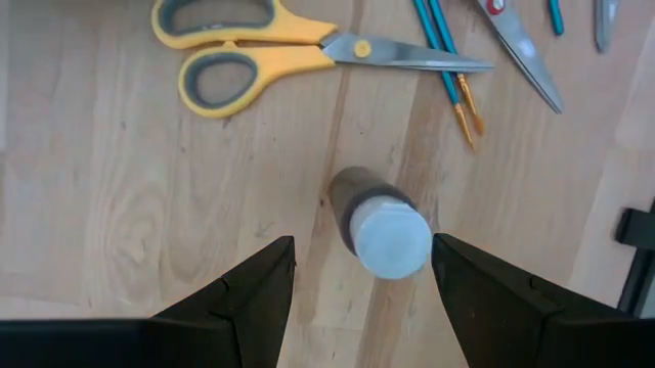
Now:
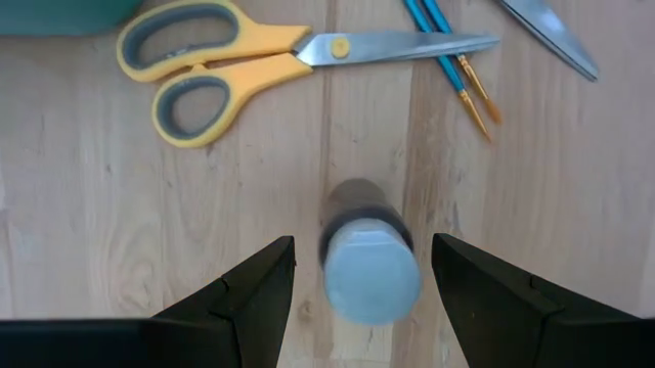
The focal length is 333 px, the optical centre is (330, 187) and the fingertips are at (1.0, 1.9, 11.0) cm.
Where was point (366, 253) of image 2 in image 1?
[393, 219]
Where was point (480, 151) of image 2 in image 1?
[464, 157]
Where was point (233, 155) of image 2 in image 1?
[249, 131]
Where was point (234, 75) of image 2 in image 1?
[264, 57]
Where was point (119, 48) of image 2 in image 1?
[155, 12]
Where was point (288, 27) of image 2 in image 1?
[318, 22]
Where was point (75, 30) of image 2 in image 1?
out of view
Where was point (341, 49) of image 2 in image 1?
[362, 51]
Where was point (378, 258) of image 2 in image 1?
[401, 225]
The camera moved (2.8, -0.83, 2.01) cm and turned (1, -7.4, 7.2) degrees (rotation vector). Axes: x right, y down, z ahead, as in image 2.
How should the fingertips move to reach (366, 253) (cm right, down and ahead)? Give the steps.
Same point in image 1: (393, 219)
Lens distortion: small
With the camera's turn undone = (393, 219) rotated by (-1, 7.4, -7.2) degrees = (443, 215)
Parallax in x = 443 - 366 = 77 px
Pixels from centre = 443 - 330 = 113 px
Depth = (focal length * move right - pixels from centre * move ahead) / parallax = (333 * 2.8 - 113 * 2.01) / 77 = (932.4 - 227.13) / 77 = 705.27 / 77 = 9.2 cm
Right of the camera = (x - centre x) * depth / focal length = (366 - 330) * 9.2 / 333 = 1.0 cm
Down from the camera = (y - centre y) * depth / focal length = (253 - 187) * 9.2 / 333 = 1.8 cm
From the fingertips = (right, down, depth) - fingertips = (1.0, 1.8, 9.2) - (1.0, 1.9, 11.0) = (0.0, -0.1, -1.8) cm
Between the fingers? yes
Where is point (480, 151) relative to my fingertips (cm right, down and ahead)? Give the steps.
Same point in image 1: (464, 157)
Lens distortion: small
With the camera's turn undone = (464, 157) rotated by (-1, 7.4, -7.2) degrees = (512, 141)
Parallax in x = 512 - 480 = 32 px
Pixels from centre = 512 - 330 = 182 px
Depth = (focal length * move right - pixels from centre * move ahead) / parallax = (333 * 2.8 - 182 * 2.01) / 32 = (932.4 - 365.82) / 32 = 566.58 / 32 = 17.7 cm
Right of the camera = (x - centre x) * depth / focal length = (480 - 330) * 17.7 / 333 = 8.0 cm
Down from the camera = (y - centre y) * depth / focal length = (151 - 187) * 17.7 / 333 = -1.9 cm
From the fingertips = (right, down, depth) - fingertips = (8.0, -1.9, 17.7) - (1.0, 1.9, 11.0) = (7.0, -3.8, 6.7) cm
Between the fingers? no
